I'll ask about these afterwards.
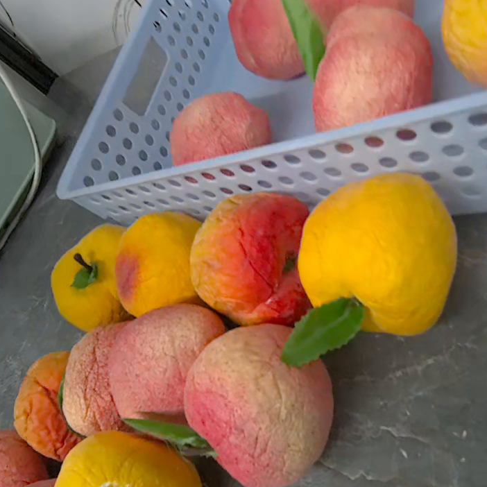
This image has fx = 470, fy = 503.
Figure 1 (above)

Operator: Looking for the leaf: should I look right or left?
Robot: Right.
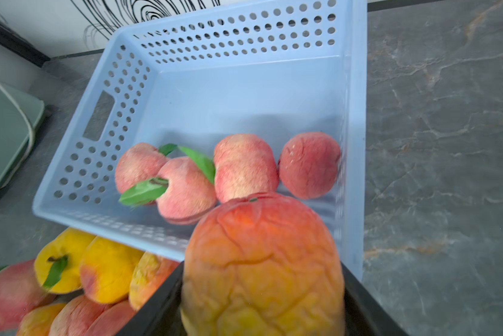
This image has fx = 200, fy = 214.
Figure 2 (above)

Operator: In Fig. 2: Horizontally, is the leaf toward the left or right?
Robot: Left.
